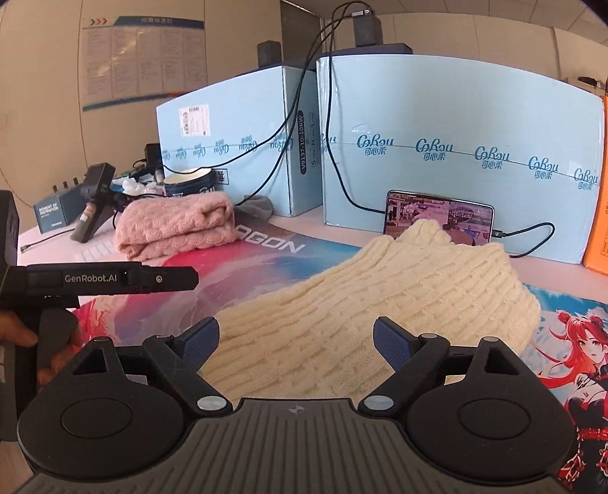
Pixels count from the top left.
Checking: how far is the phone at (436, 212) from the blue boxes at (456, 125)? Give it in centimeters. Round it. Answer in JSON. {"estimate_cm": 13}
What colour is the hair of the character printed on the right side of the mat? Red
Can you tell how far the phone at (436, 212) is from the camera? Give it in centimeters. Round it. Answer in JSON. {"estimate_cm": 37}
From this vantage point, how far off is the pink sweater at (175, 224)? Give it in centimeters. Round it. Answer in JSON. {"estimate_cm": 39}
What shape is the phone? A rectangle with rounded corners
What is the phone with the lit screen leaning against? The phone is leaning against a large box with Cokou printed on it.
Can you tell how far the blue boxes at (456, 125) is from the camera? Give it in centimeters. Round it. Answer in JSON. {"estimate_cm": 32}
